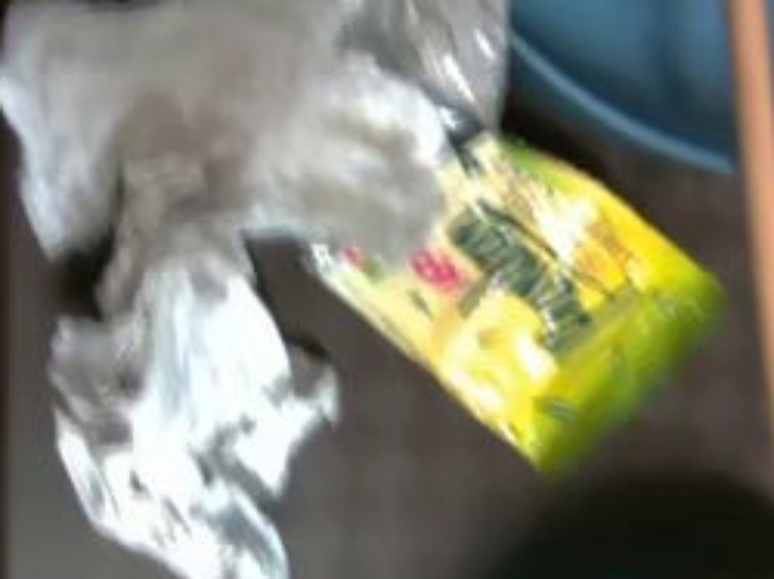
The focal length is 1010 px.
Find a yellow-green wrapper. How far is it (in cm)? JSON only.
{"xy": [527, 295], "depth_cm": 21.7}
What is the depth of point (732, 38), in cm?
20.0
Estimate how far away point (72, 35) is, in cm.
19.8
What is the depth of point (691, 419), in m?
0.259
